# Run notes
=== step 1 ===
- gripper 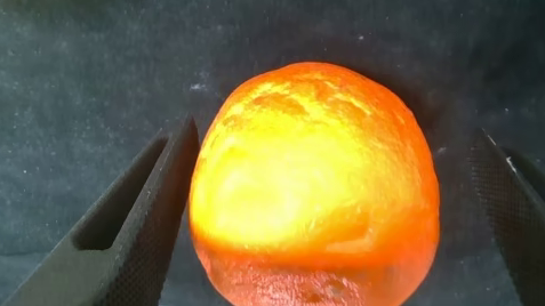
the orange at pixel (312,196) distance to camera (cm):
7.8
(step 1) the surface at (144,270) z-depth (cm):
8.9
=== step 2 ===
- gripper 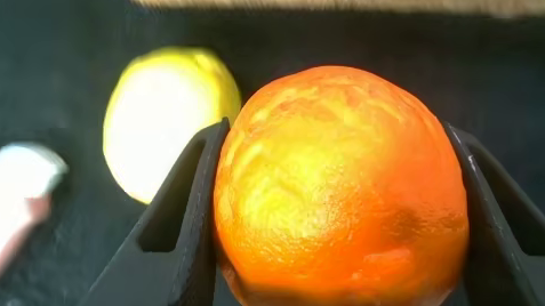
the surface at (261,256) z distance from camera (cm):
8.5
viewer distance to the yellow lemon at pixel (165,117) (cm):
16.6
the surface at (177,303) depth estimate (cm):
7.2
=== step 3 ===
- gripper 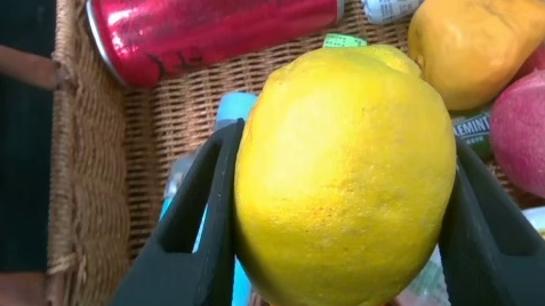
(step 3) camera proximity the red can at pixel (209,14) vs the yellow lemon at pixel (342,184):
yellow lemon
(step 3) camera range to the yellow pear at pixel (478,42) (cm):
19.1
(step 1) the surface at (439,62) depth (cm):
11.8
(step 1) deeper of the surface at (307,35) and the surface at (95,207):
surface at (307,35)
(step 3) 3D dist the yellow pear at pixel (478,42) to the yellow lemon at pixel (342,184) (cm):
15.7
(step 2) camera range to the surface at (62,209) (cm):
24.1
